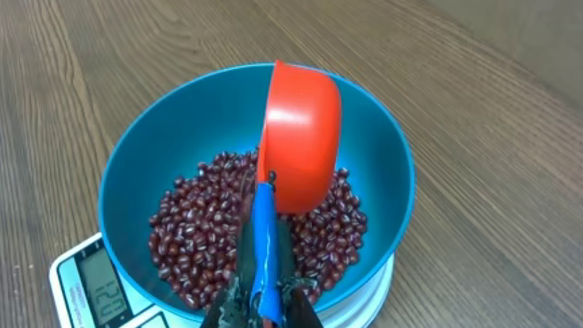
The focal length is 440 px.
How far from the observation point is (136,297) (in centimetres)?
28.0

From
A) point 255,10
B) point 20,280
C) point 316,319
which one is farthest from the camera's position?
point 255,10

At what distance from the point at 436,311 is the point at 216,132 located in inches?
7.34

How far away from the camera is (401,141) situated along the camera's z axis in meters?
0.236

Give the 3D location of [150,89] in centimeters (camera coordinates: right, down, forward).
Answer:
(-14.1, -7.4, 43.1)

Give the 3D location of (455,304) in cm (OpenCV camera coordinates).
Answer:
(10.5, 9.0, 28.8)

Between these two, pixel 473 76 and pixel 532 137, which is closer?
pixel 532 137

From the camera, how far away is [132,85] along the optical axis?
1.427ft

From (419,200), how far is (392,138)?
10.7 cm

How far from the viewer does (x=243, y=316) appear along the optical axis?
7.7 cm

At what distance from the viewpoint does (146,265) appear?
240 mm

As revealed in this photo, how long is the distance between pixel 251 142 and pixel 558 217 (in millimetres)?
227

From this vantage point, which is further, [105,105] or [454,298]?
[105,105]

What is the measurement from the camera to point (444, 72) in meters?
0.422

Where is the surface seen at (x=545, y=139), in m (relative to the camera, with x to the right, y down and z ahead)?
(0.209, -0.020, 0.366)

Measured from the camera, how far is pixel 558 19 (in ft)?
1.200

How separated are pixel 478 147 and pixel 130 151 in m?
0.272

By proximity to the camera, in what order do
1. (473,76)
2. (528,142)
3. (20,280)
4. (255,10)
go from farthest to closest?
(255,10) > (473,76) > (528,142) > (20,280)

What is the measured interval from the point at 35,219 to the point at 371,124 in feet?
0.898

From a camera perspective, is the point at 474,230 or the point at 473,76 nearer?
the point at 474,230

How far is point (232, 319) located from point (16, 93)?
465 millimetres

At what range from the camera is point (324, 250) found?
263mm

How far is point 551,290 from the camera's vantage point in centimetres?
29.1
